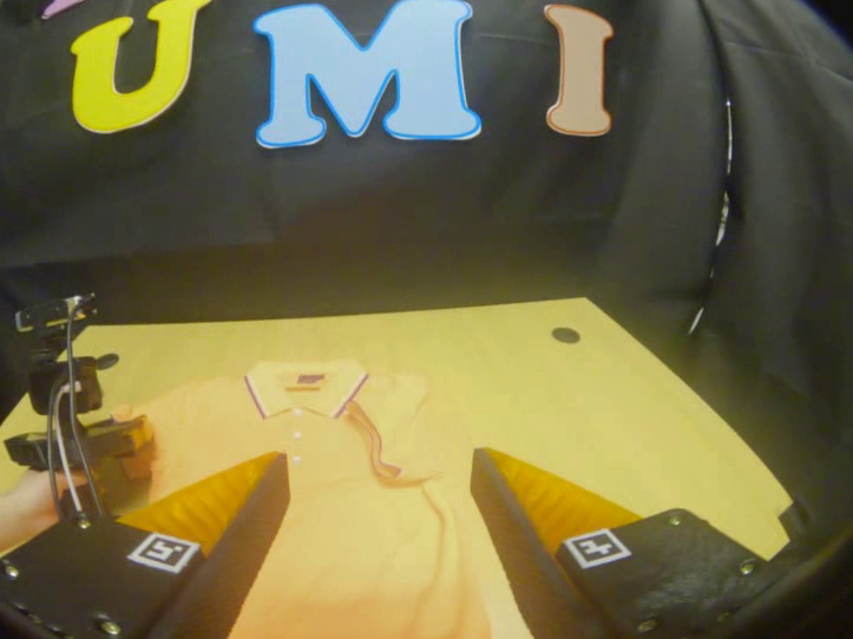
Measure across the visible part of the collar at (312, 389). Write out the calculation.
Real size ≈ 15.4 cm
Edge pixels: (249, 391), (360, 388)
Size in pixels = √((360 − 249)² + (391 − 388)²) = 111 px
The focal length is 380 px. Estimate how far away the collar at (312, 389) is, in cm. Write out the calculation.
Distance from the camera = focal length × real size / size in pixels = 380 × 15.4 / 111 = 52.7 cm
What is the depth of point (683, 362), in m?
0.65
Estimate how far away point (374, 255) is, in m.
0.64
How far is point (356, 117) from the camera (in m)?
0.51
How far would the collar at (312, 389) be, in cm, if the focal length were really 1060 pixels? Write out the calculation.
Distance from the camera = focal length × real size / size in pixels = 1060 × 15.4 / 111 = 147.1 cm
